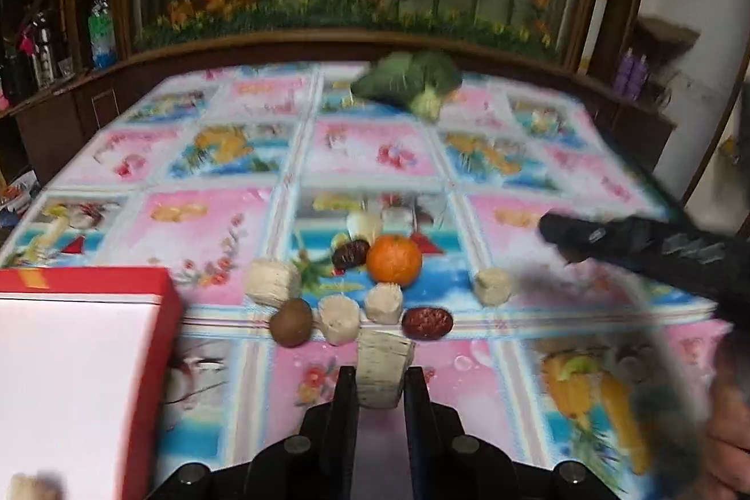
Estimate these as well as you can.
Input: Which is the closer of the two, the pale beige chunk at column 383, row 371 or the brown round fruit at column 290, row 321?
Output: That's the pale beige chunk.
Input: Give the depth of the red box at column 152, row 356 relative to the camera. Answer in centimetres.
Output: It's 13.9 cm away.
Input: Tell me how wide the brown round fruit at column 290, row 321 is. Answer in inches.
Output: I'd estimate 1.0 in.
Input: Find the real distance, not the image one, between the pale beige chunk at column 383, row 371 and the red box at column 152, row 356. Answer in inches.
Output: About 4.3 in.
